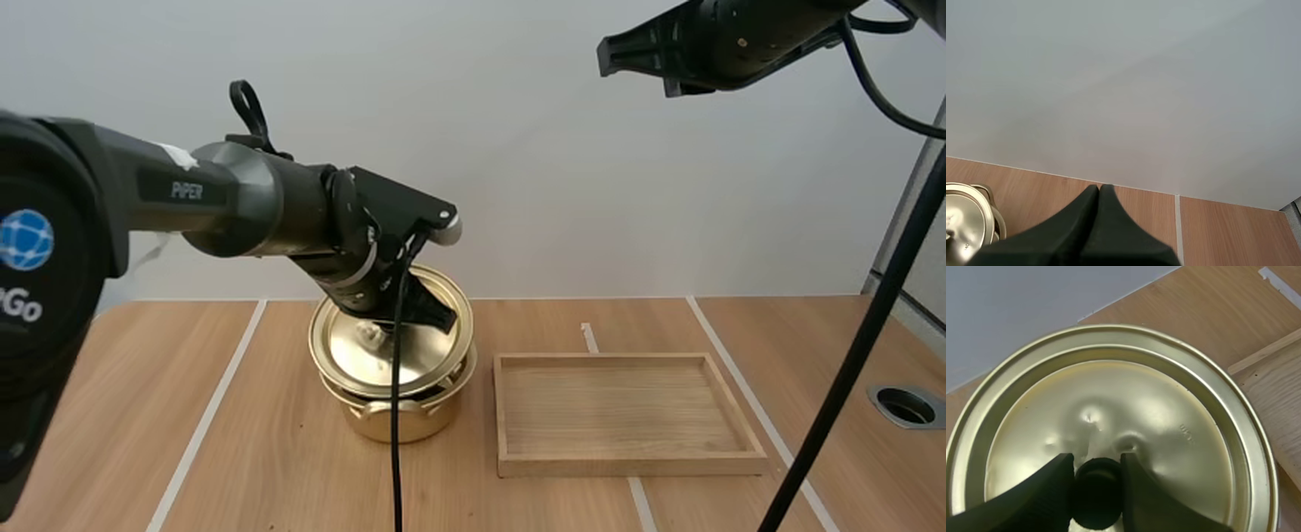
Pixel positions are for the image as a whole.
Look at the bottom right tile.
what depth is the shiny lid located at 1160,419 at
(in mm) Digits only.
142
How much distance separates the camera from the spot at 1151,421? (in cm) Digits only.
14.2
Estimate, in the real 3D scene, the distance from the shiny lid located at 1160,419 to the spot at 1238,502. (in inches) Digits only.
2.3
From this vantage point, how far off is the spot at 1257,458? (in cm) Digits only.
12.9
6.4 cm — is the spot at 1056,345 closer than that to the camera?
nope
